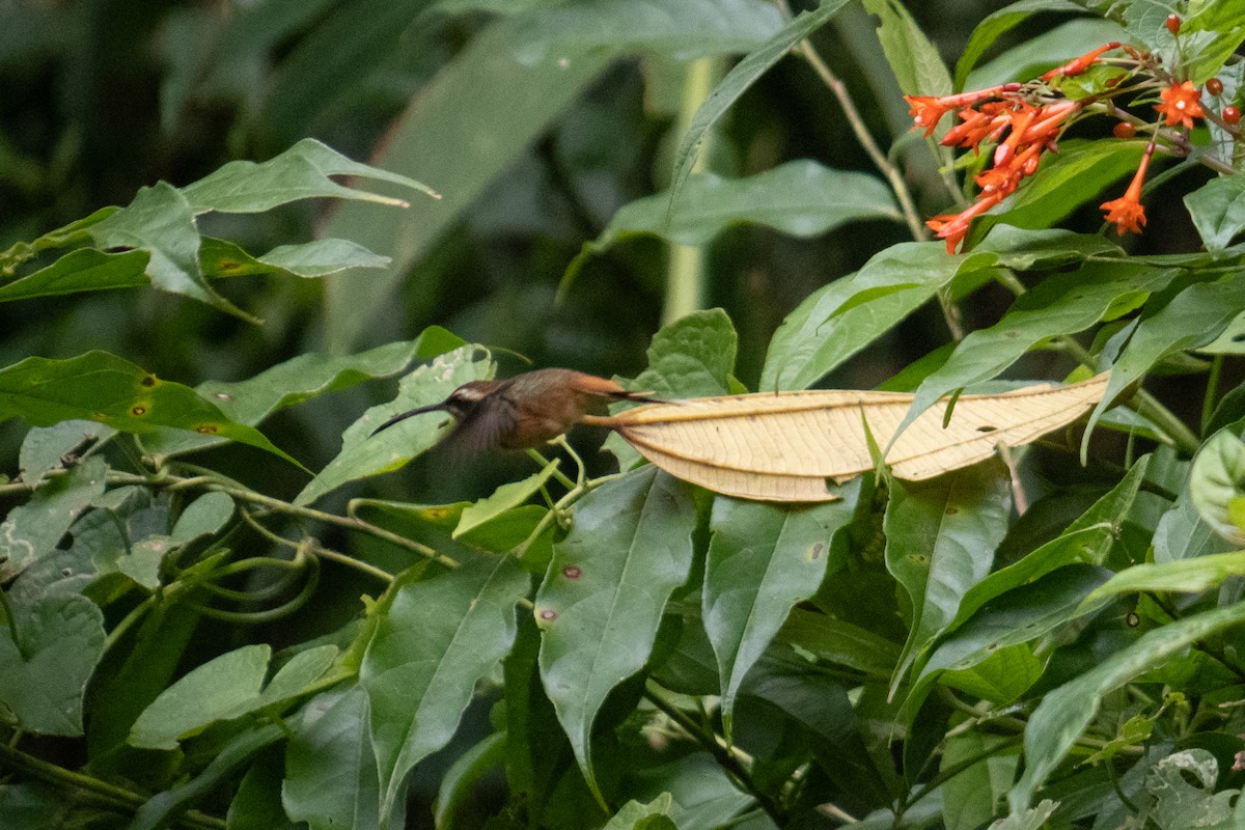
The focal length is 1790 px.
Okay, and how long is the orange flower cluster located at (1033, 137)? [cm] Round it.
I'd say 9cm.
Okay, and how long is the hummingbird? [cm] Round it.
I'd say 9cm.
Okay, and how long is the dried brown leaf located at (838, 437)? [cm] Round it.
I'd say 16cm.
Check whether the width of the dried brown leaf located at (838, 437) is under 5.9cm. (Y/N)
Y.
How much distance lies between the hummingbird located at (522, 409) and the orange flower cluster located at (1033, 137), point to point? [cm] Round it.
About 18cm.
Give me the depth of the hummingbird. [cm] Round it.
The depth is 59cm.
